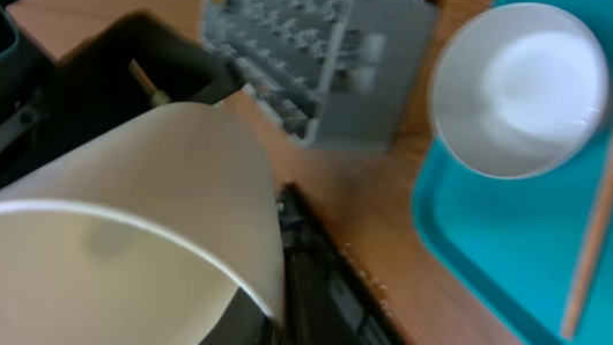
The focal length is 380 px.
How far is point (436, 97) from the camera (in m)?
0.305
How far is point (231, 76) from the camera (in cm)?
17.2
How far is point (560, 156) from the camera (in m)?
0.252
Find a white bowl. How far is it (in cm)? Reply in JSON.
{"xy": [521, 82], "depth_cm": 28.9}
